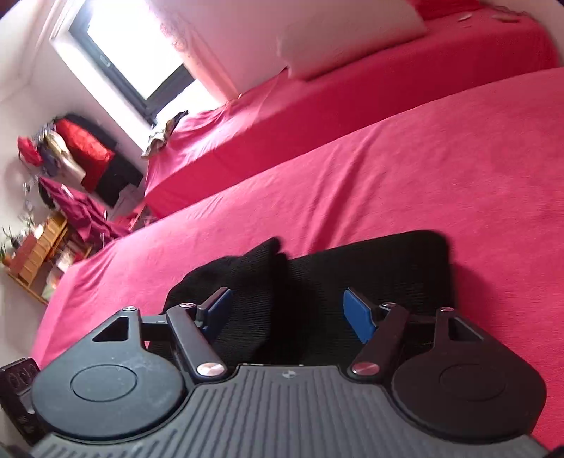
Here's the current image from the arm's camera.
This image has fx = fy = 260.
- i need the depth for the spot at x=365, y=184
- Approx. 28.5 centimetres
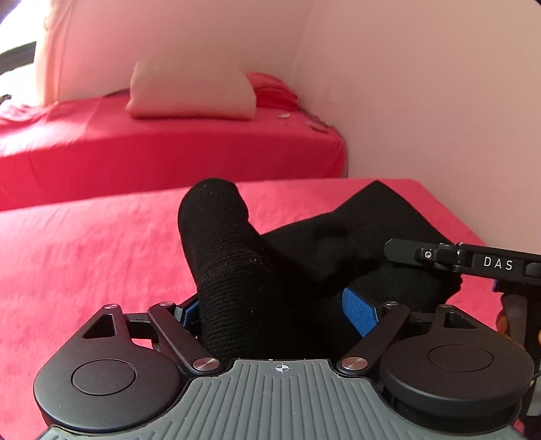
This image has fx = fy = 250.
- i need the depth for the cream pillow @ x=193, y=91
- Approx. 78.3 centimetres
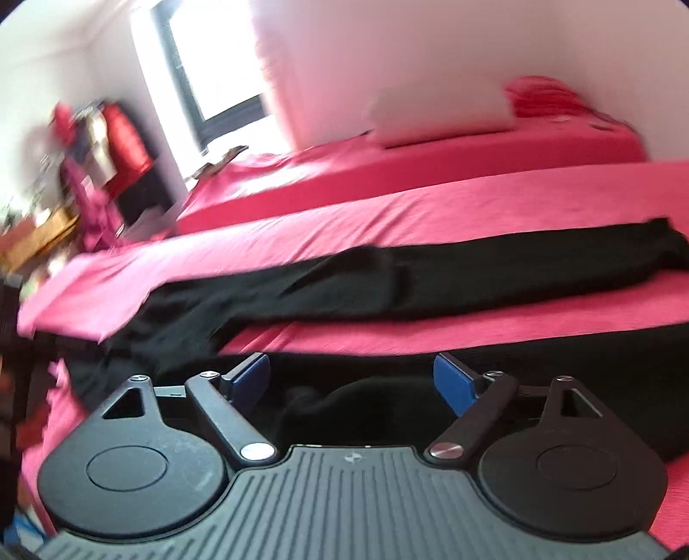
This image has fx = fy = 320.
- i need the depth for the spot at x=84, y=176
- Approx. 146.4 centimetres
